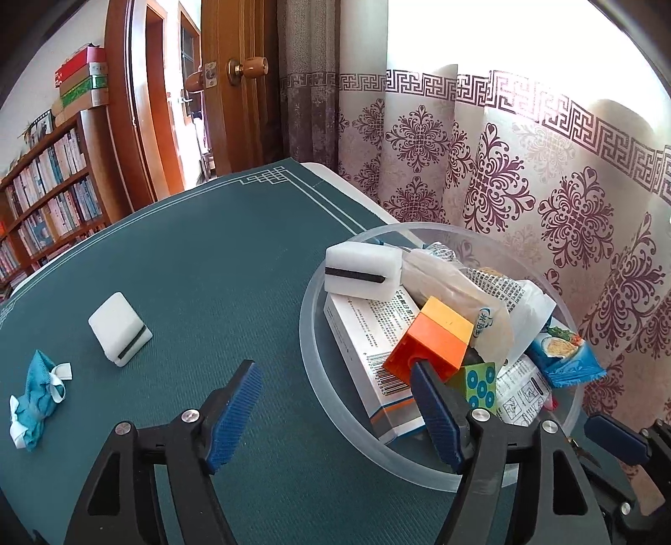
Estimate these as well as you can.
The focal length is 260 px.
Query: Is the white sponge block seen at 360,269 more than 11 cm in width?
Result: no
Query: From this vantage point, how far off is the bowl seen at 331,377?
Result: 13 cm
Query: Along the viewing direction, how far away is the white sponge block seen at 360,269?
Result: 15 cm
